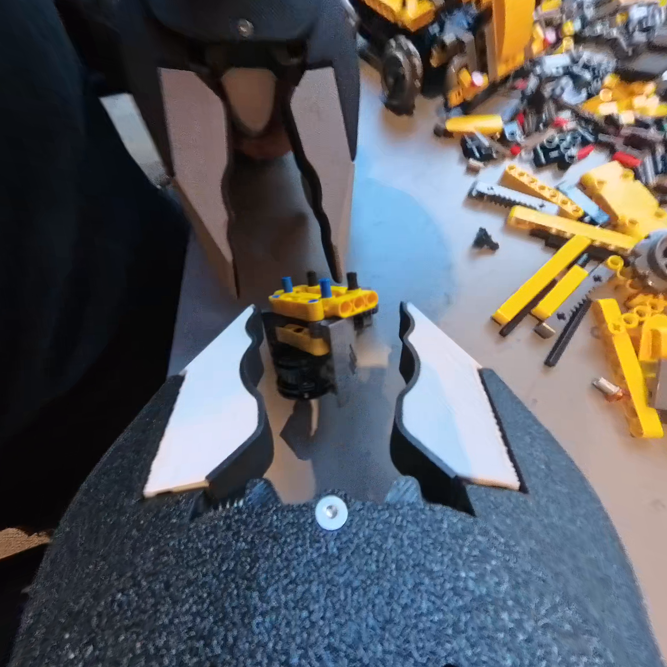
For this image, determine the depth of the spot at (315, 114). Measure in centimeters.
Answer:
13.7
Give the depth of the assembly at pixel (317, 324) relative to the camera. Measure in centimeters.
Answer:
11.9
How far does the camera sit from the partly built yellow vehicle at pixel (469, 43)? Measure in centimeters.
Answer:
18.5
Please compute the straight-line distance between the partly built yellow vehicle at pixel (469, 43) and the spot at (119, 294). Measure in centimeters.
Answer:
28.7
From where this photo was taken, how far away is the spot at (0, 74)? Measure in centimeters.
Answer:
12.8
